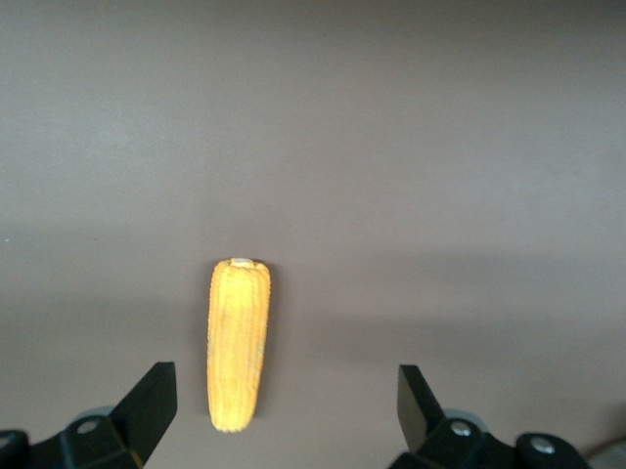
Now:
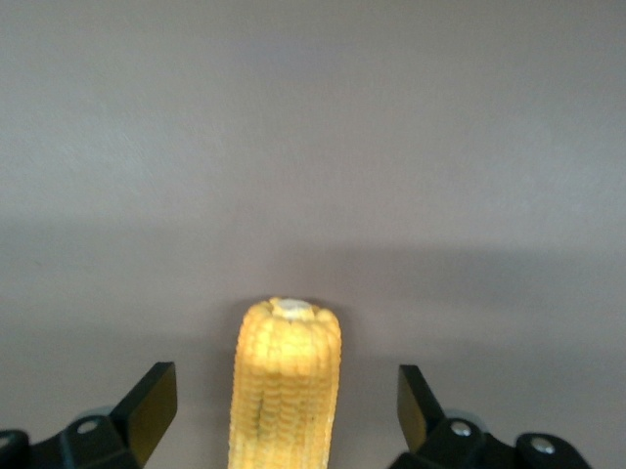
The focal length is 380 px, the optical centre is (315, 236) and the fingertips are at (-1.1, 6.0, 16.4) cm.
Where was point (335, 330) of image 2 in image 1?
[265, 274]
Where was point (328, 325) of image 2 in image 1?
[261, 271]
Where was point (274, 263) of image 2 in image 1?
[234, 238]
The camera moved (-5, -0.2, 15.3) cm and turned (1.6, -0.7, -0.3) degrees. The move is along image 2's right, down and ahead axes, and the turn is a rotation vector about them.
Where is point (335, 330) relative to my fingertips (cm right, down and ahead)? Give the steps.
In image 1: (265, 274)
Lens distortion: small
Without the rotation = (265, 274) rotated by (-1.6, 0.7, 0.3) degrees = (269, 284)
Parallax in x = 269 − 335 = -66 px
Pixels from centre = 269 − 315 = -46 px
Depth = (focal length × move right − pixels from centre × move ahead) ÷ parallax = (380 × (-5) − (-46) × 15.3) ÷ (-66) = (-1900 − (-703.8)) ÷ (-66) = -1196.2 ÷ (-66) = 18.1 cm
Right of the camera = (x − centre x) × depth ÷ focal length = (335 − 315) × 18.1 ÷ 380 = 1.0 cm
Down from the camera = (y − centre y) × depth ÷ focal length = (330 − 236) × 18.1 ÷ 380 = 4.5 cm
Offset = (right, down, depth) − fingertips = (1.0, 4.5, 18.1) − (-1.1, 6.0, 16.4) = (2.1, -1.5, 1.7) cm
Between the fingers? no
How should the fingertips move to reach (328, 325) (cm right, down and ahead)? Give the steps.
In image 1: (261, 271)
Lens distortion: small
Without the rotation = (261, 271) rotated by (-1.6, 0.7, 0.3) degrees = (265, 281)
Parallax in x = 265 − 328 = -63 px
Pixels from centre = 265 − 315 = -50 px
Depth = (focal length × move right − pixels from centre × move ahead) ÷ parallax = (380 × (-5) − (-50) × 15.3) ÷ (-63) = (-1900 − (-765)) ÷ (-63) = -1135 ÷ (-63) = 18.0 cm
Right of the camera = (x − centre x) × depth ÷ focal length = (328 − 315) × 18.0 ÷ 380 = 0.6 cm
Down from the camera = (y − centre y) × depth ÷ focal length = (325 − 236) × 18.0 ÷ 380 = 4.2 cm
Offset = (right, down, depth) − fingertips = (0.6, 4.2, 18.0) − (-1.1, 6.0, 16.4) = (1.7, -1.8, 1.6) cm
Between the fingers? no
